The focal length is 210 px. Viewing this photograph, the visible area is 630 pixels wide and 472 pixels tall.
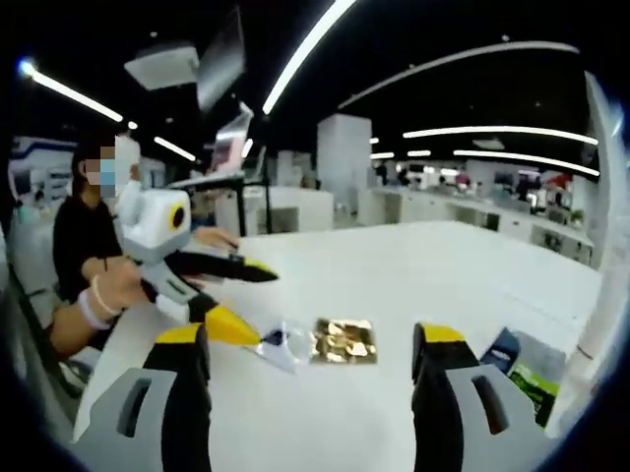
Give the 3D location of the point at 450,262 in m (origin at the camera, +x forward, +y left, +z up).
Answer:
(0.409, -0.321, -0.061)

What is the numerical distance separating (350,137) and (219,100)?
3840 mm

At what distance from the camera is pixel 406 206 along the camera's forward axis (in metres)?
2.861

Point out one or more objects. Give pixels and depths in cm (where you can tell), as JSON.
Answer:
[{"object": "gold sachet", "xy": [345, 340], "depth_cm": 20.0}, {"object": "clear sachet", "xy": [281, 344]}, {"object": "person", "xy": [84, 246]}]

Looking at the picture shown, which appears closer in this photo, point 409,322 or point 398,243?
point 409,322

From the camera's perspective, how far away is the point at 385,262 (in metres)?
0.415

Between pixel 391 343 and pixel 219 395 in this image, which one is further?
pixel 391 343

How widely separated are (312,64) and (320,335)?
369.1 cm

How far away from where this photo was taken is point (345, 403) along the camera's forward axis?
12.4cm

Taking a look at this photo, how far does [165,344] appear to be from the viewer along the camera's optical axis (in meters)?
0.071

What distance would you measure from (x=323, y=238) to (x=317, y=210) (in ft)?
5.243

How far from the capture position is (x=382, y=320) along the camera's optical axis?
0.764 feet

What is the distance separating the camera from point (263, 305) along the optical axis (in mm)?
262

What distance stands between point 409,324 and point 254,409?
19.5 cm

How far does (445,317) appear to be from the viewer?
0.224 m

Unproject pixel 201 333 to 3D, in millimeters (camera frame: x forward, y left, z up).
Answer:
(90, 59, -52)

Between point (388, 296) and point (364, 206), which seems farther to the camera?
point (364, 206)

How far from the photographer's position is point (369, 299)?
0.919ft
